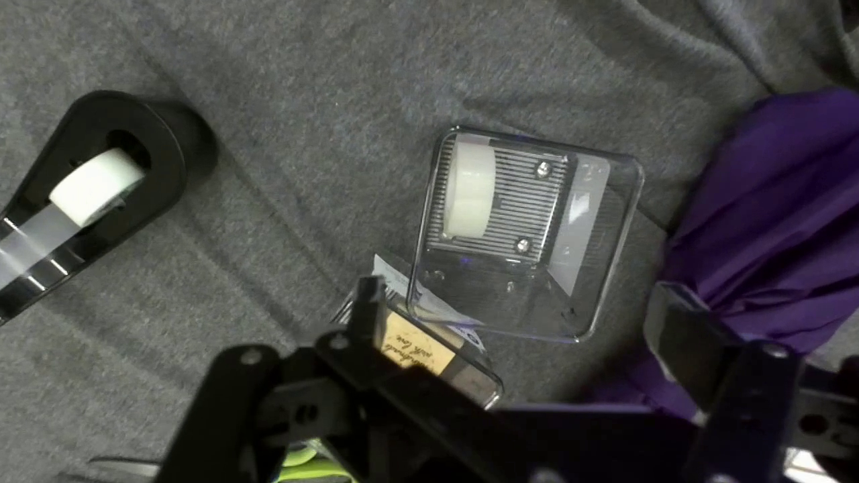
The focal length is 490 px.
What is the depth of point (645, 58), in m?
0.28
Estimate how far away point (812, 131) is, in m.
0.25
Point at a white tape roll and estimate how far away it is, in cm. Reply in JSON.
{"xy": [88, 193], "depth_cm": 25.5}
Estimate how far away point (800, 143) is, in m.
0.25
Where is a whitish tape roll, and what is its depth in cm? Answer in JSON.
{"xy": [470, 195], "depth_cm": 25.9}
